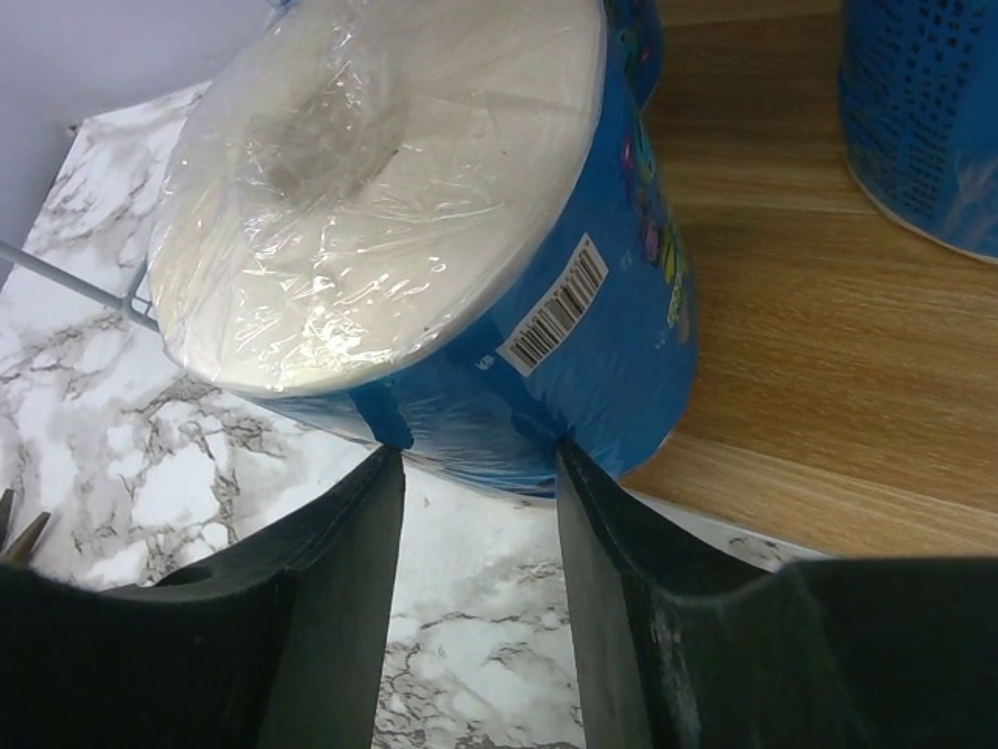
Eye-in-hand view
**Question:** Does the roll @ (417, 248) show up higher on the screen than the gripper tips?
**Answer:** yes

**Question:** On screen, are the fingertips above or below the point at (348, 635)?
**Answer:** above

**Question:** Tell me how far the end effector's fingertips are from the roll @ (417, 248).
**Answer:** 6.3 centimetres

